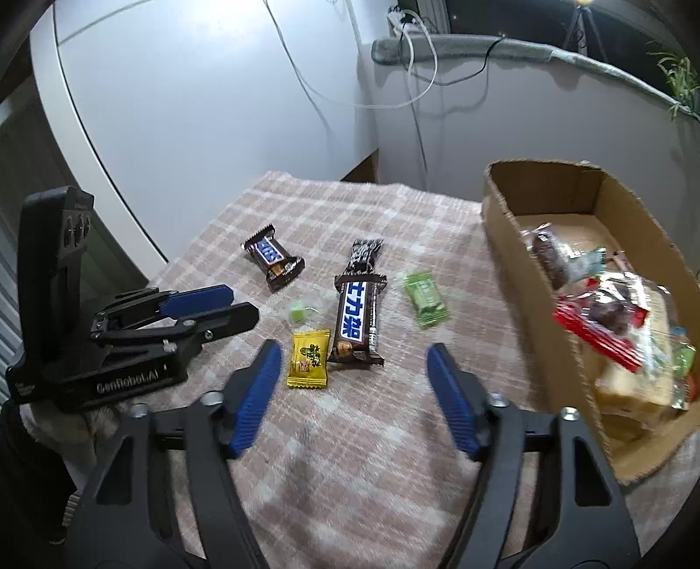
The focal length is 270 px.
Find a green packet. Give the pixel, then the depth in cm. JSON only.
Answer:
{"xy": [425, 299], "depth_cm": 19.6}

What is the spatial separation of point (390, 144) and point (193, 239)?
0.58 meters

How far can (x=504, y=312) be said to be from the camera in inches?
7.00

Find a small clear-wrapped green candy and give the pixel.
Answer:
(300, 312)

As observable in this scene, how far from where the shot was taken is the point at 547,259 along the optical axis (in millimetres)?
157

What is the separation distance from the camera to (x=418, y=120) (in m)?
0.59

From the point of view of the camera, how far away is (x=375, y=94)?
58.8cm

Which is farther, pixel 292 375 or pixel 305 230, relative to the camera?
pixel 305 230

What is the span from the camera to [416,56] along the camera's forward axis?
446 millimetres

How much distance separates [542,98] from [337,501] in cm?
69.9

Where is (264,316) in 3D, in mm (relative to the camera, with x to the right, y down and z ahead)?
(-75, 34, 223)

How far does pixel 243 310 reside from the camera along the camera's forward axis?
0.15 metres

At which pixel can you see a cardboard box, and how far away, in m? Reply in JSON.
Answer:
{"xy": [520, 244], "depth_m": 0.144}

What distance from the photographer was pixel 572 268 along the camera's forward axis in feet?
0.48

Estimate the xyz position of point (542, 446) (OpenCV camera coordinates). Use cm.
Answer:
(5.8, 5.2, 5.4)

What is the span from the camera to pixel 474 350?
166 millimetres

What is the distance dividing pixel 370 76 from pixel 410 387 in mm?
702

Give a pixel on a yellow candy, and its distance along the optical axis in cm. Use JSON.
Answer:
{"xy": [309, 359], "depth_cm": 17.8}

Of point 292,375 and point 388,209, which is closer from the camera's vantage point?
point 292,375

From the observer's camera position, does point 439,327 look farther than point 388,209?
No

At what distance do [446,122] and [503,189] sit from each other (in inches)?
17.77
